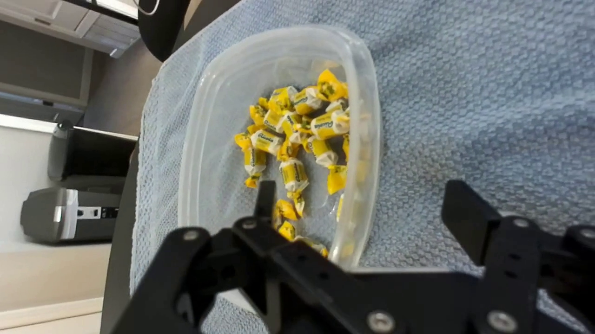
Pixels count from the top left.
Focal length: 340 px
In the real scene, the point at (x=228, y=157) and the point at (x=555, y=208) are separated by 24.0 centimetres, point to point.
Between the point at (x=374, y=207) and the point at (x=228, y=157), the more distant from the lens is the point at (x=228, y=157).
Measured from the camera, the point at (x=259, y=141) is 27.4 centimetres away.
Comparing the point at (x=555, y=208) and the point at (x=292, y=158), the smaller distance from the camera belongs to the point at (x=555, y=208).
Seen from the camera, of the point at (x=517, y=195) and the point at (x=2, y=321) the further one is the point at (x=2, y=321).
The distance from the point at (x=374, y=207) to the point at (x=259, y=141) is 11.2 centimetres.
